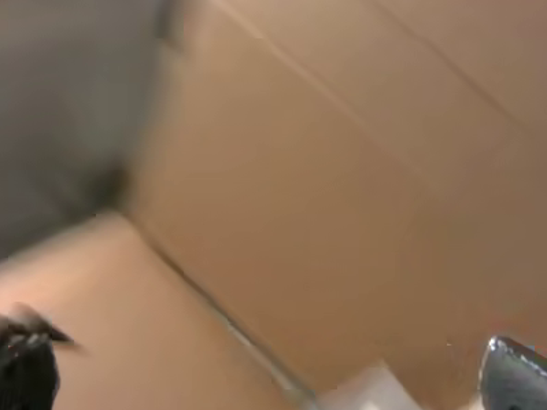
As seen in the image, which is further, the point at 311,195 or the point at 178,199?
the point at 178,199

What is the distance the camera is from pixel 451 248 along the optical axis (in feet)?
2.18

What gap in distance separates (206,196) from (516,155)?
23.24 inches

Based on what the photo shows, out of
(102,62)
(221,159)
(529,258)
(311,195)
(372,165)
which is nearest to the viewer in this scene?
(529,258)

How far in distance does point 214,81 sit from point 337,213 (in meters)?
0.33

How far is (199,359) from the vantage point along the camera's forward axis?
3.816 ft

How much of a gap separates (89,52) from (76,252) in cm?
92.2

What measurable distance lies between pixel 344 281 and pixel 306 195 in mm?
175

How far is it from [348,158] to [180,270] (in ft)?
1.96

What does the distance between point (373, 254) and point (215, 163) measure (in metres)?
0.35

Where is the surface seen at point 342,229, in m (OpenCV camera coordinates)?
(0.118, 0.042, 0.768)

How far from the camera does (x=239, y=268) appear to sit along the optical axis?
97.5 cm

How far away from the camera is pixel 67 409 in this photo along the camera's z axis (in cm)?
100.0

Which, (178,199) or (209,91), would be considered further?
(178,199)

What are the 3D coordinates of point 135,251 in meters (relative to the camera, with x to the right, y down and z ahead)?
(-0.402, 0.135, 1.289)

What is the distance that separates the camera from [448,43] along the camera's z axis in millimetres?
553

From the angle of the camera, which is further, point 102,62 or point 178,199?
point 102,62

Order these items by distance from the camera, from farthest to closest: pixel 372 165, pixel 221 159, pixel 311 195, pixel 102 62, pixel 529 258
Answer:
pixel 102 62, pixel 221 159, pixel 311 195, pixel 372 165, pixel 529 258

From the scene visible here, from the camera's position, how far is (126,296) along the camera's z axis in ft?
3.97

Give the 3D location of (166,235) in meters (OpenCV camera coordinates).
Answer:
(-0.263, 0.074, 1.094)

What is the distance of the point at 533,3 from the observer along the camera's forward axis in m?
0.49

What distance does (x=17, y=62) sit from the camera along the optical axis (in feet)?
5.74

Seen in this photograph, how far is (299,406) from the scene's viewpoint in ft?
3.60
